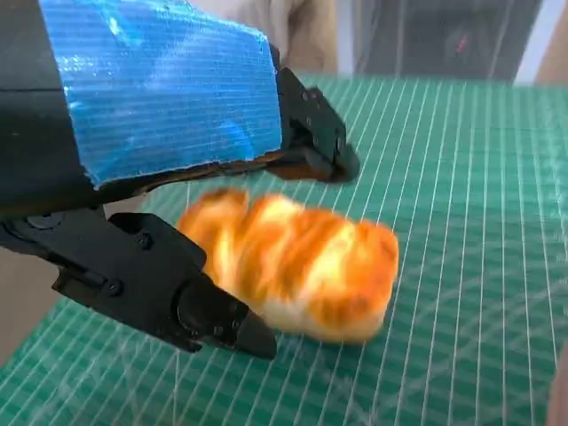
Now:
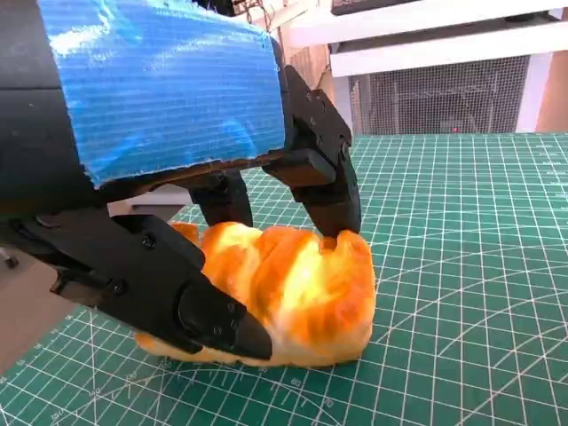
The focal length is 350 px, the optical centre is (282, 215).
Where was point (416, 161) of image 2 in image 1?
[416, 115]
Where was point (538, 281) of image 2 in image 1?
[511, 256]
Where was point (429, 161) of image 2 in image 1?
[429, 117]
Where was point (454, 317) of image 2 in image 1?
[433, 288]
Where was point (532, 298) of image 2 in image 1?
[503, 273]
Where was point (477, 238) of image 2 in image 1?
[465, 208]
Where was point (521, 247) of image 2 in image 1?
[503, 220]
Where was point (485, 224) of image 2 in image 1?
[474, 194]
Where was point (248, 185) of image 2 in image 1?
hidden
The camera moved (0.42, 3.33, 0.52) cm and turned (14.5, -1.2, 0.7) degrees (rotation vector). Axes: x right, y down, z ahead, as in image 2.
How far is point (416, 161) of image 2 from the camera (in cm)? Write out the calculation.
Match in image 1: (416, 115)
Lens distortion: small
Without the rotation = (416, 115) rotated by (-14.5, 1.2, -0.7) degrees = (418, 204)
Disparity in y = 204 − 161 = 43 px
Pixels from centre = 204 − 215 = -11 px
Depth = (focal length × move down − pixels from centre × move ahead) / disparity = (350 × 3.33 − (-11) × 0.52) / 43 = (1165.5 − (-5.72)) / 43 = 1171.22 / 43 = 27.2 cm
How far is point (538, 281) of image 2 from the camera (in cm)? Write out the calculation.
Match in image 1: (511, 256)
Lens distortion: small
Without the rotation = (511, 256) rotated by (-14.5, 1.2, -0.7) degrees = (538, 349)
Disparity in y = 349 − 281 = 68 px
Pixels from centre = 349 − 215 = 134 px
Depth = (focal length × move down − pixels from centre × move ahead) / disparity = (350 × 3.33 − 134 × 0.52) / 68 = (1165.5 − 69.68) / 68 = 1095.82 / 68 = 16.1 cm
